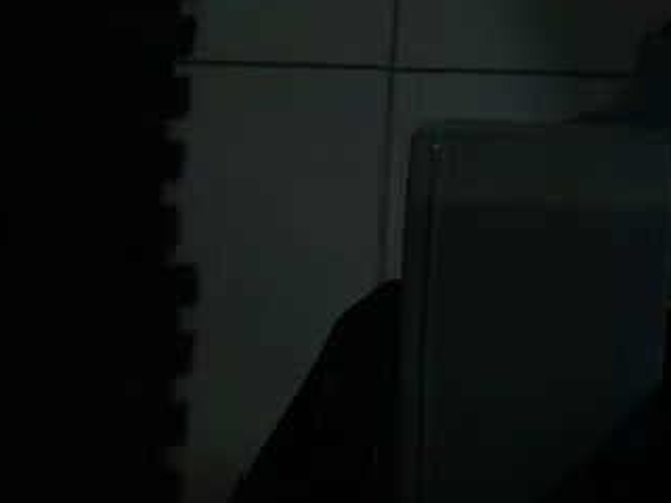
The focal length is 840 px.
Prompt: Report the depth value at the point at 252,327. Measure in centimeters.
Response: 67.7 centimeters

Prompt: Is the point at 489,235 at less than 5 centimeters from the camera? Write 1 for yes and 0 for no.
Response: 0

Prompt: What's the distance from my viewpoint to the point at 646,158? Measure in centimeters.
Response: 8.1 centimeters

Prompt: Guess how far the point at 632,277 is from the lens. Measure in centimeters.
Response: 8.1 centimeters

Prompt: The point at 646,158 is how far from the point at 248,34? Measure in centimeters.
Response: 65.5 centimeters

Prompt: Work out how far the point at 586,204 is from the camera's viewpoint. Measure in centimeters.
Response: 8.1 centimeters

